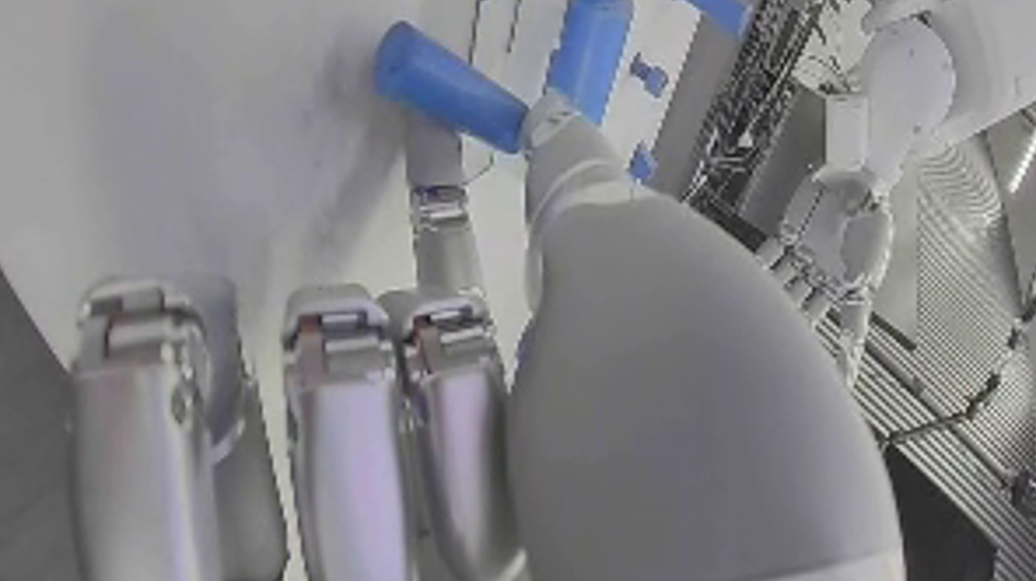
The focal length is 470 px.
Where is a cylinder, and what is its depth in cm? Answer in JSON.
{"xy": [586, 57], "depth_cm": 16.0}
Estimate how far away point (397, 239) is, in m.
0.16
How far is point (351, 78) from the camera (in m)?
0.11
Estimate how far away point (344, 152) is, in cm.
12.2
